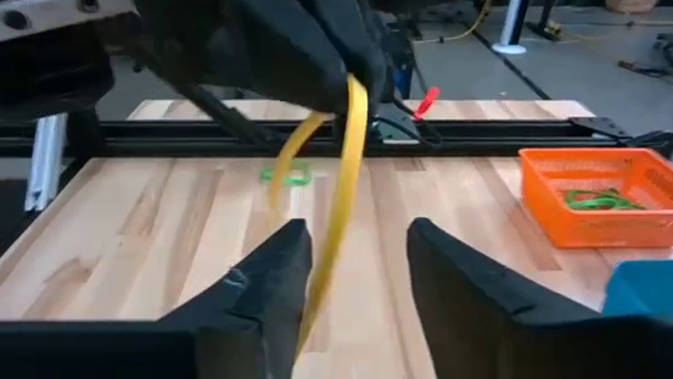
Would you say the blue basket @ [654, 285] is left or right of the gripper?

Right

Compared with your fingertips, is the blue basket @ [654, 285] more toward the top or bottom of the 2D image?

Bottom

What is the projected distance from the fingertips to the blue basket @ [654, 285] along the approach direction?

About 0.157 meters

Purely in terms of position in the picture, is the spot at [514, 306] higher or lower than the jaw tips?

Lower

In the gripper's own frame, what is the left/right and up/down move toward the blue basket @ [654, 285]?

0.243 meters right; 0.135 meters down

